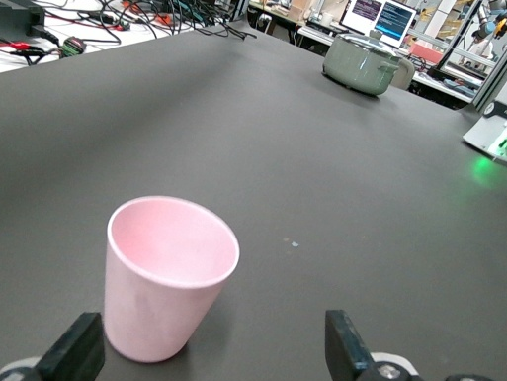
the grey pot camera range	1.240 m
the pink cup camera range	0.261 m
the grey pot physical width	0.228 m
